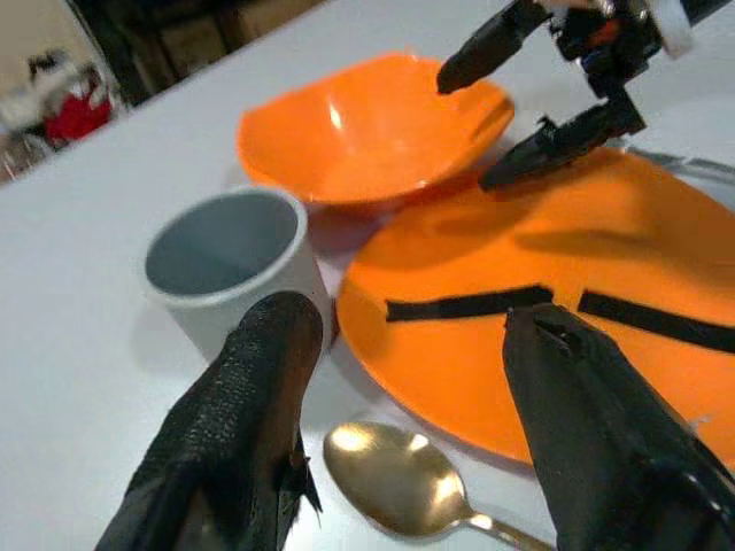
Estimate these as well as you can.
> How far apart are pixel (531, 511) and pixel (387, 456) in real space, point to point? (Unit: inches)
Around 2.5 inches, point to point.
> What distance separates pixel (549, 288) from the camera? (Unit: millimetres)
It's roughly 263 millimetres from the lens.
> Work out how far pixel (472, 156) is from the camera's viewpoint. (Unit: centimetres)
Roughly 28.3 centimetres from the viewpoint.
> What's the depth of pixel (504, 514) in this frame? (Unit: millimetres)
191 millimetres or so.
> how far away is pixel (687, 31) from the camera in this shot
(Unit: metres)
Around 0.203 metres.
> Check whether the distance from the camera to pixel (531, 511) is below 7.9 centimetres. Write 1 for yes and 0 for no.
0
